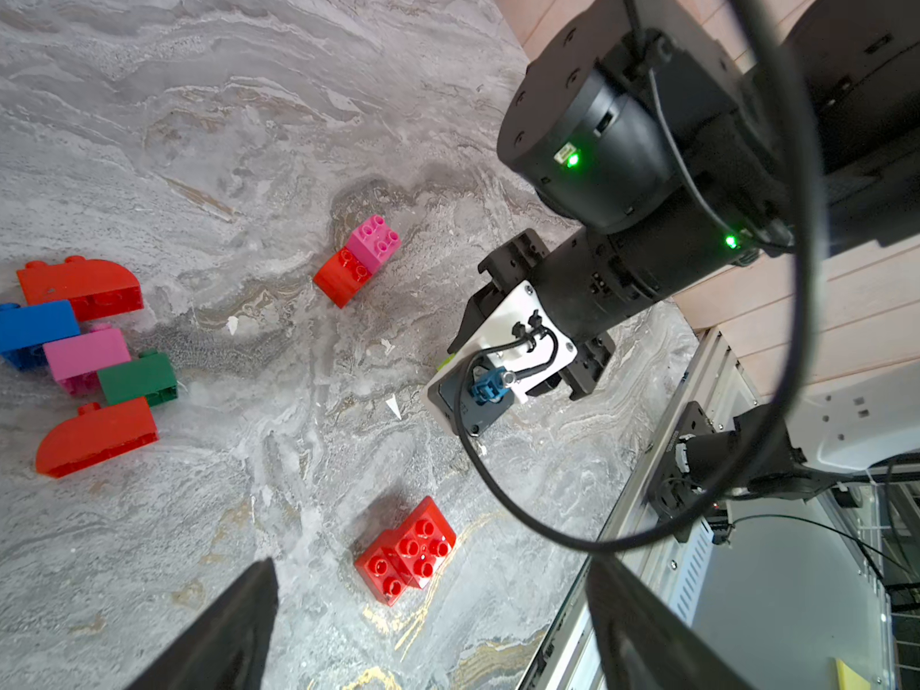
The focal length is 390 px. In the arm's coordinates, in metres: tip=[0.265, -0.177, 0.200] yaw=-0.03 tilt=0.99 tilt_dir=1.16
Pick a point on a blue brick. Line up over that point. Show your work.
Blue brick: pixel (23, 326)
Going straight down, the gripper lands at: (288, 553)
Offset right in the image: about -0.145 m
Offset up in the image: about 0.097 m
Image right, in the arm's axes = (cos(yaw), sin(yaw)) = (cos(-0.03), sin(-0.03)) = (1.000, -0.030)
Image up, in the arm's axes = (-sin(yaw), cos(yaw)) = (0.030, 1.000)
Move = offset right * image right + offset up * image up = -0.145 * (1.000, -0.030) + 0.097 * (0.030, 1.000) = (-0.142, 0.101) m
Target = tip + move = (0.265, -0.177) + (-0.142, 0.101) = (0.123, -0.076) m
Distance to move = sqrt((-0.142)^2 + 0.101^2) = 0.174 m
Lined up before the move (within 0.02 m)? 0.174 >= 0.02, so no
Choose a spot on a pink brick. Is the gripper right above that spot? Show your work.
Pink brick: pixel (372, 242)
Going straight down, the gripper lands at: (288, 553)
Offset right in the image: about 0.026 m
Offset up in the image: about 0.206 m
Image right, in the arm's axes = (cos(yaw), sin(yaw)) = (cos(-0.03), sin(-0.03)) = (1.000, -0.030)
Image up, in the arm's axes = (-sin(yaw), cos(yaw)) = (0.030, 1.000)
Move = offset right * image right + offset up * image up = 0.026 * (1.000, -0.030) + 0.206 * (0.030, 1.000) = (0.032, 0.205) m
Target = tip + move = (0.265, -0.177) + (0.032, 0.205) = (0.297, 0.028) m
Distance to move = sqrt(0.032^2 + 0.205^2) = 0.207 m
Lined up (within 0.02 m)? 0.207 >= 0.02, so no
